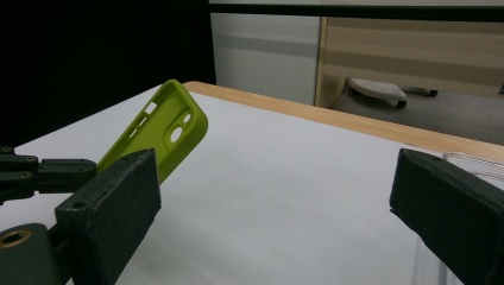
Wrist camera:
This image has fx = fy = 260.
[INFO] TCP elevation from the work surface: 15.7 centimetres.
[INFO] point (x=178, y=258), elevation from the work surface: 0.0 centimetres.
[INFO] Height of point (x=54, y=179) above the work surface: 9.4 centimetres.
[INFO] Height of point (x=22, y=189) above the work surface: 9.8 centimetres.
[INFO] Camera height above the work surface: 22.5 centimetres.
